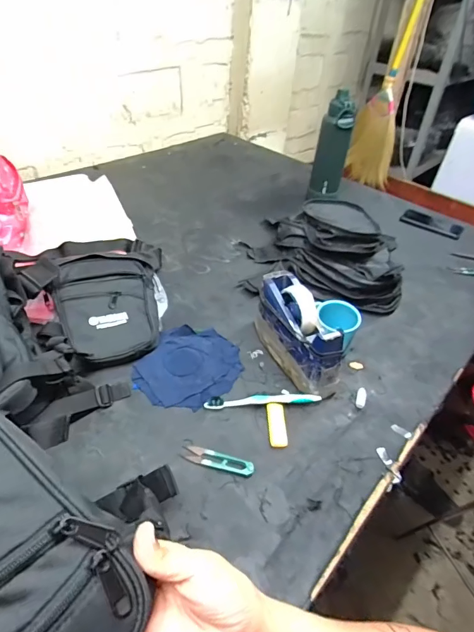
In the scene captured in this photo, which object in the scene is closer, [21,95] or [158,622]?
[158,622]

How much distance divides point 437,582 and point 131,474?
1.14 m

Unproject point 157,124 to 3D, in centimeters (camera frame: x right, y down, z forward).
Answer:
(-28.7, -69.1, 139.9)

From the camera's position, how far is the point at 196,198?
3.716 feet

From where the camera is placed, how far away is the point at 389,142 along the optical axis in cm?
169.3

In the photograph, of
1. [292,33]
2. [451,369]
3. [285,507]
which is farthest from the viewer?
[292,33]

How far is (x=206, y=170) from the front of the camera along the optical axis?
49.59 inches

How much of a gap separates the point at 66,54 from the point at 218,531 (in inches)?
49.93

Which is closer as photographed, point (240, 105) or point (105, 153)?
point (105, 153)

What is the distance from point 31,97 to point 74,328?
83.5 centimetres

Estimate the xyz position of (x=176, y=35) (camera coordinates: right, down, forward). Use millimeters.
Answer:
(-202, -939, 1294)

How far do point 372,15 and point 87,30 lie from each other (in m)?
1.52

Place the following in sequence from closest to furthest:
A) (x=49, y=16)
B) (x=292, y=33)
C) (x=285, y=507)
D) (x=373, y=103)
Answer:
(x=285, y=507) < (x=49, y=16) < (x=292, y=33) < (x=373, y=103)

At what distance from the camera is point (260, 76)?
1494 millimetres

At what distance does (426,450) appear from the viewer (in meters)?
1.48

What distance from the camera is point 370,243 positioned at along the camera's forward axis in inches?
31.93

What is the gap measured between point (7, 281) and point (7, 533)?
480mm

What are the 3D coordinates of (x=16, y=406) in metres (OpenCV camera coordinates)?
(-0.272, 0.111, 0.478)

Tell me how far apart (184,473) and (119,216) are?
69.2 cm

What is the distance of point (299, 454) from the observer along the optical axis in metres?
0.55

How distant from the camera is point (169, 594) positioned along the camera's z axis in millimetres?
277

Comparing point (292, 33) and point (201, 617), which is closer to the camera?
point (201, 617)

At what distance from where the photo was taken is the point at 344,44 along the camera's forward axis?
1842 millimetres
